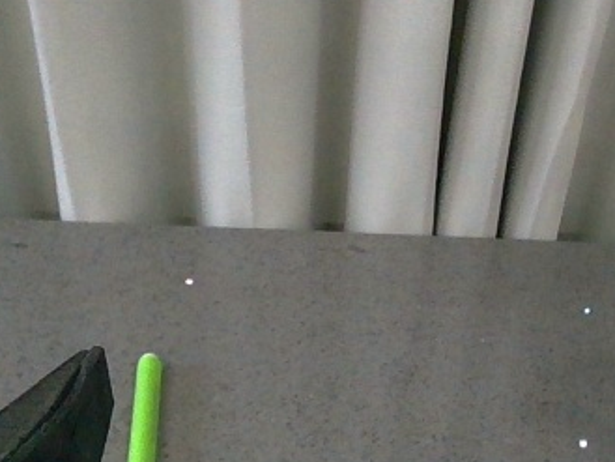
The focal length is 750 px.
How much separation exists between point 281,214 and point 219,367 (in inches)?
7.60

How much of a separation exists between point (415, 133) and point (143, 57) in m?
0.231

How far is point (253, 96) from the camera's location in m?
0.590

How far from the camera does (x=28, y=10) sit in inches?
21.85

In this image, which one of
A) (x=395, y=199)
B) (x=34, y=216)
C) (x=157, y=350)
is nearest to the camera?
(x=157, y=350)

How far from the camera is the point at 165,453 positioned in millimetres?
444

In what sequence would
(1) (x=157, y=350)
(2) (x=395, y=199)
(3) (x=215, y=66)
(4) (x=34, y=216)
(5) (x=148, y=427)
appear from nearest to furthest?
(5) (x=148, y=427) < (1) (x=157, y=350) < (3) (x=215, y=66) < (2) (x=395, y=199) < (4) (x=34, y=216)

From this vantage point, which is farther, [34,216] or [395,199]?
[34,216]

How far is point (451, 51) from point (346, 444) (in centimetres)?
32.0

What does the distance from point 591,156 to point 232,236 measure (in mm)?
326

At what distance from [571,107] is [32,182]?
476 millimetres

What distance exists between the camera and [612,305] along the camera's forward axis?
58.4 centimetres

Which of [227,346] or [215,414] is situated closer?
[215,414]

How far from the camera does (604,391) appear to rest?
0.498 m

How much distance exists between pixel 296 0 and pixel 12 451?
523 millimetres

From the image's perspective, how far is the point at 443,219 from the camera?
0.665 meters

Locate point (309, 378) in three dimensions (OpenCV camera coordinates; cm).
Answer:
(0.2, 9.9, 50.2)

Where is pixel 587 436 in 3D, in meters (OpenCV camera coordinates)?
(0.177, 0.130, 0.464)

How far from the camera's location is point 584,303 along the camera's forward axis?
22.94 inches

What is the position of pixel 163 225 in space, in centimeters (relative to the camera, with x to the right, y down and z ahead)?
(-12.7, -0.5, 66.7)

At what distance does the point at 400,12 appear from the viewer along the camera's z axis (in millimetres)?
554

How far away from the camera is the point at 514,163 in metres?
0.638

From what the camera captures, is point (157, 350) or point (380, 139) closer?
point (157, 350)
